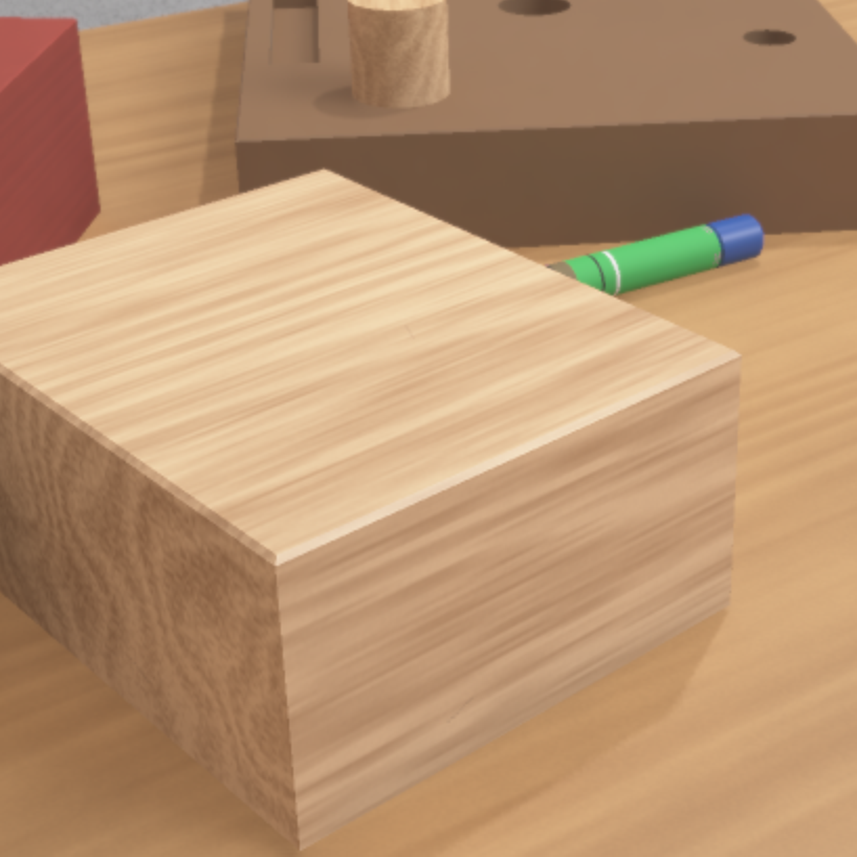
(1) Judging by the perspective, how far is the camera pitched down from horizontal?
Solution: roughly 29 deg
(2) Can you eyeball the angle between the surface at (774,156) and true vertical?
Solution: roughly 0 deg
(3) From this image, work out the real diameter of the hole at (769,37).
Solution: roughly 1.3 centimetres
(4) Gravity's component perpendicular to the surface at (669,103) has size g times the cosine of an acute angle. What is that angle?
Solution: roughly 0 deg
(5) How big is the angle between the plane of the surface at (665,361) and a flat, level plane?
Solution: roughly 0 deg
